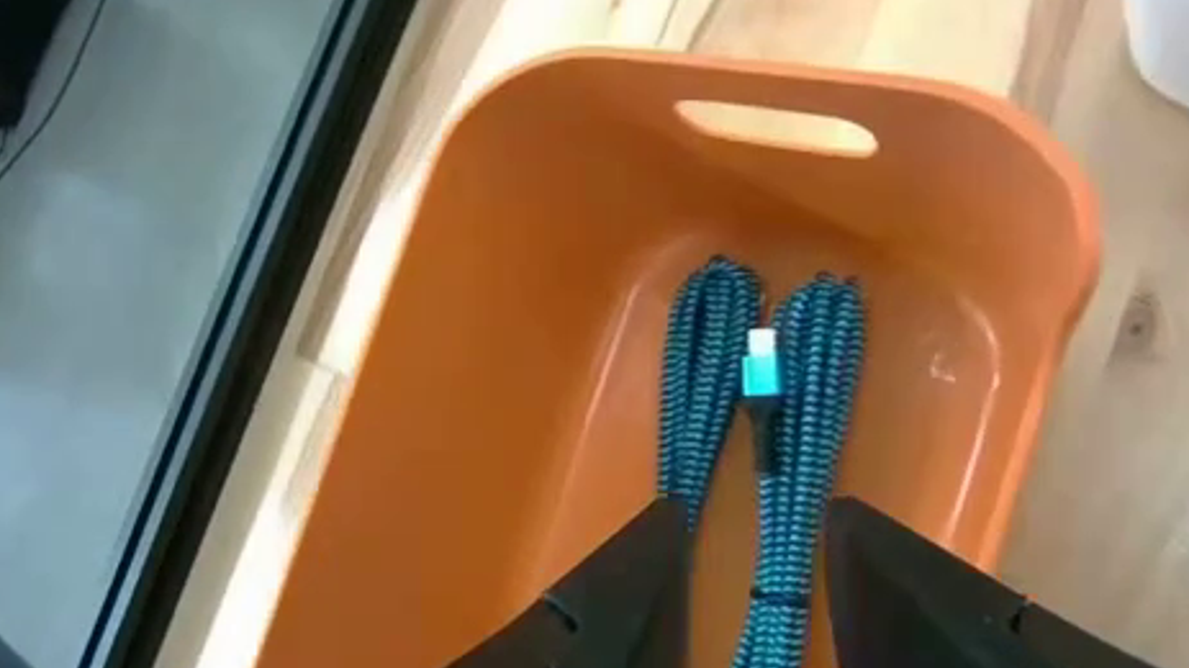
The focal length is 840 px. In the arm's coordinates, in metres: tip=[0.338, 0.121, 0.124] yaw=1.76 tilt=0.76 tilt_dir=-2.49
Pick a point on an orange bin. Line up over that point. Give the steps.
Orange bin: at (540, 430)
Spot straight below the gripper: (895, 591)
Gap right in the picture ≈ -0.096 m
Gap up in the picture ≈ 0.049 m
Picture right, in the arm's axes = (cos(yaw), sin(yaw)) = (cos(1.76), sin(1.76)) = (-0.188, 0.982)
Picture up, in the arm's axes = (-sin(yaw), cos(yaw)) = (-0.982, -0.188)
Move = gap right × picture right + gap up × picture up = -0.096 × (-0.188, 0.982) + 0.049 × (-0.982, -0.188) = (-0.030, -0.103) m
Goal = tip + move = (0.338, 0.121) + (-0.030, -0.103) = (0.308, 0.018) m
Length of the move = √((-0.030)² + (-0.103)²) = 0.107 m
Already lined up (within 0.02 m)? 0.107 ≥ 0.02, so no
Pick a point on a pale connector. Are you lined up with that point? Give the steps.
Pale connector: at (761, 366)
Spot straight below the gripper: (895, 591)
Gap right in the picture ≈ -0.024 m
Gap up in the picture ≈ 0.055 m
Picture right, in the arm's axes = (cos(yaw), sin(yaw)) = (cos(1.76), sin(1.76)) = (-0.188, 0.982)
Picture up, in the arm's axes = (-sin(yaw), cos(yaw)) = (-0.982, -0.188)
Move = gap right × picture right + gap up × picture up = -0.024 × (-0.188, 0.982) + 0.055 × (-0.982, -0.188) = (-0.049, -0.034) m
Goal = tip + move = (0.338, 0.121) + (-0.049, -0.034) = (0.289, 0.087) m
Length of the move = √((-0.049)² + (-0.034)²) = 0.060 m
Lined up (within 0.02 m)? 0.060 ≥ 0.02, so no
